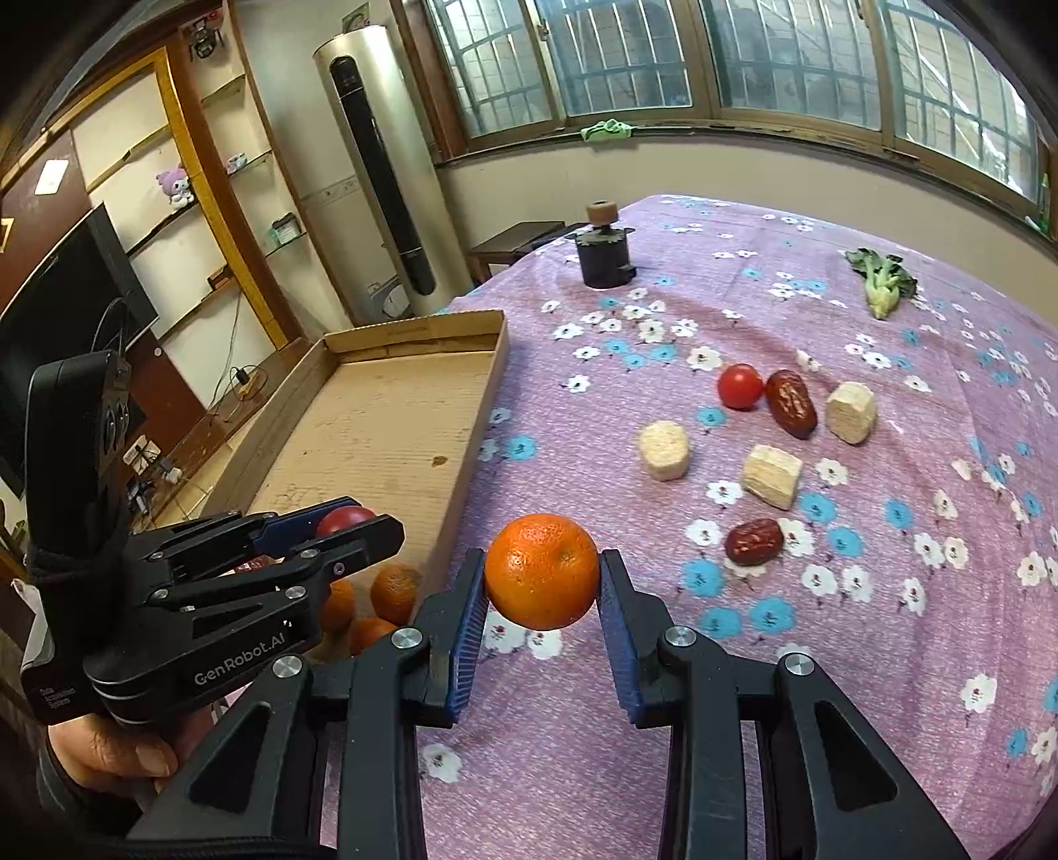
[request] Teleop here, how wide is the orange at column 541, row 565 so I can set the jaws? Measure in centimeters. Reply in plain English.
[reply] roughly 3.2 cm
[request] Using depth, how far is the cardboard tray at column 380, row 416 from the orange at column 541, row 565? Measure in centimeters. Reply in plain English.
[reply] About 26.3 cm.
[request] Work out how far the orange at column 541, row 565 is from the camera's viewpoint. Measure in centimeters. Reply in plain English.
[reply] Roughly 10.4 cm.
